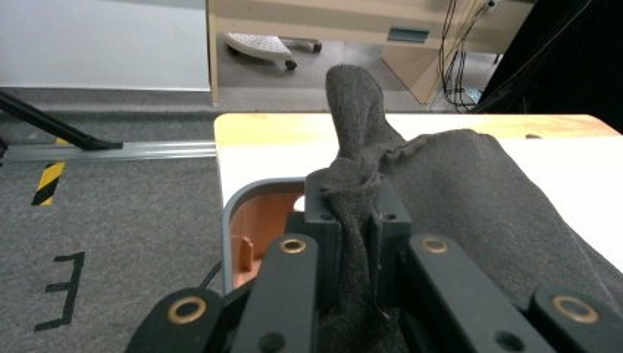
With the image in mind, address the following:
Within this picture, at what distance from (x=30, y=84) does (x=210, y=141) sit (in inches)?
26.60

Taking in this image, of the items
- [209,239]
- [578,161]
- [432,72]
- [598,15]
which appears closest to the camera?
[578,161]

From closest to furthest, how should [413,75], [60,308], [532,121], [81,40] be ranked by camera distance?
[532,121]
[60,308]
[81,40]
[413,75]

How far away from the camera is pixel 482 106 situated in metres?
1.584

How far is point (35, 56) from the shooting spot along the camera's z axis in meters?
1.108

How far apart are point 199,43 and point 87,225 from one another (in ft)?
2.517

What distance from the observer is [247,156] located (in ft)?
1.198

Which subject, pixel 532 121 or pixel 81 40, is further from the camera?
pixel 81 40

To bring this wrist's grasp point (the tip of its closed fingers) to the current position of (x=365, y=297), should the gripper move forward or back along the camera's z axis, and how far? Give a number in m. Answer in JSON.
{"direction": "back", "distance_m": 0.031}

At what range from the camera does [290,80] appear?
68.64 inches

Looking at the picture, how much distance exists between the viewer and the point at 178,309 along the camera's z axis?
0.057m

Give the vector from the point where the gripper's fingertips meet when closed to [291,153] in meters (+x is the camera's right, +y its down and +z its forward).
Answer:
(-0.034, -0.035, 0.271)

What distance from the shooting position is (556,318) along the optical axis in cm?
5.4

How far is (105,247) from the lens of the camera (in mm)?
905

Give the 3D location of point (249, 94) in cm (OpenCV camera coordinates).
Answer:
(-31.0, -40.2, 156.9)

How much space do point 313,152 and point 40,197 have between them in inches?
40.48

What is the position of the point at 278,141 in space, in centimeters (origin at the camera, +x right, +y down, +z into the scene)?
(-4.5, -4.6, 42.5)

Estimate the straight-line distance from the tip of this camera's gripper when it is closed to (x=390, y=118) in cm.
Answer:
43.6

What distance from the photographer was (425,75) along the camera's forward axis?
70.71 inches

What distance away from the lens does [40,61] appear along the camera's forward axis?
1.122 meters

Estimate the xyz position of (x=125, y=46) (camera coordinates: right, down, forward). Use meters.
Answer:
(-0.690, -0.482, 1.171)

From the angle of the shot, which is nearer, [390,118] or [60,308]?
[390,118]

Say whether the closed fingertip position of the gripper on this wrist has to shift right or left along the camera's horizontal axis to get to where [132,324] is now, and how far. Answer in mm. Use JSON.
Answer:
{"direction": "left", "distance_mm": 452}

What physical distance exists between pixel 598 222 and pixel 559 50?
125.4cm

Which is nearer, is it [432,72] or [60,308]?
[60,308]

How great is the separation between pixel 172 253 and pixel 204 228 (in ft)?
0.401

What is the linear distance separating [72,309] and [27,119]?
0.627 meters
